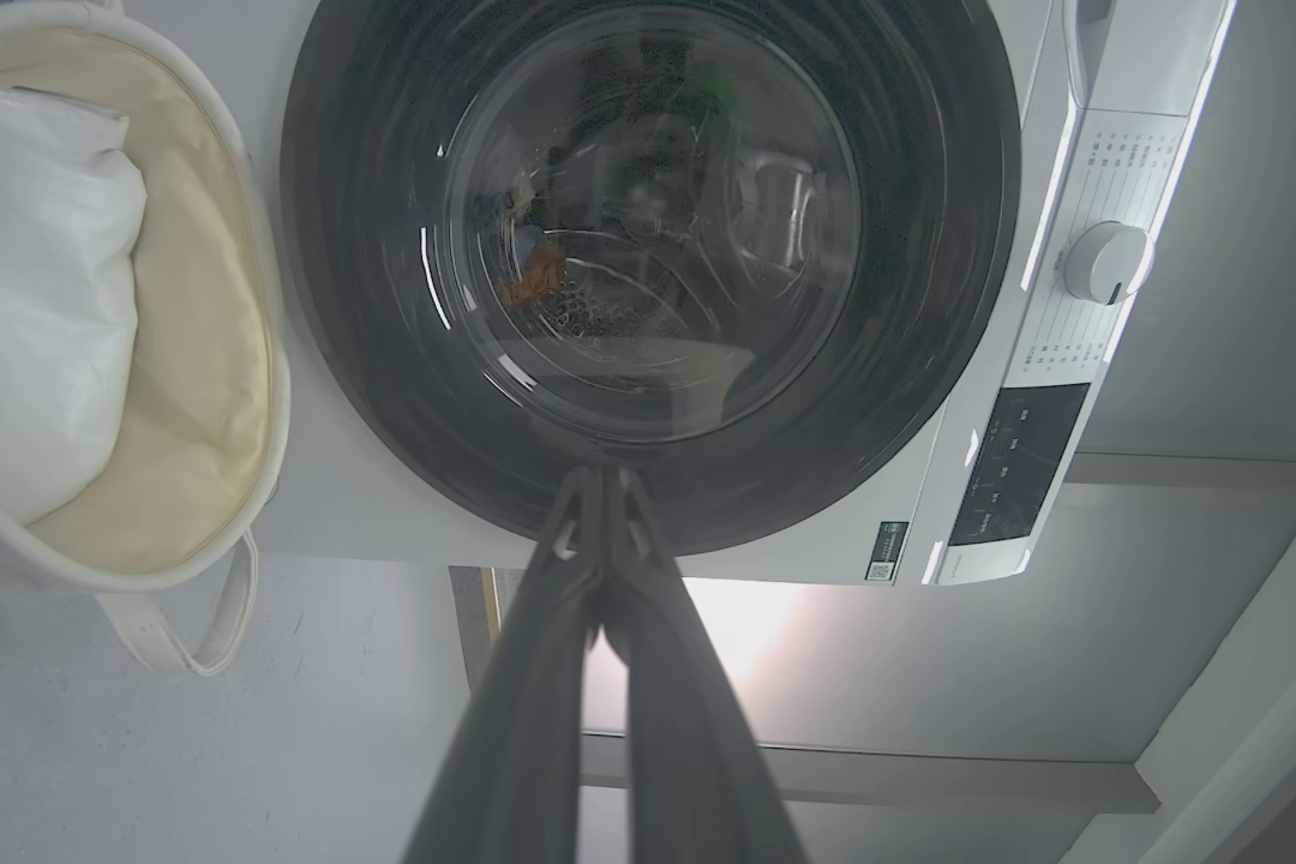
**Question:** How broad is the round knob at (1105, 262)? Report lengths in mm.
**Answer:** 42 millimetres

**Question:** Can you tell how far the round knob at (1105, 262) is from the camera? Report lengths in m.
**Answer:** 0.36 metres

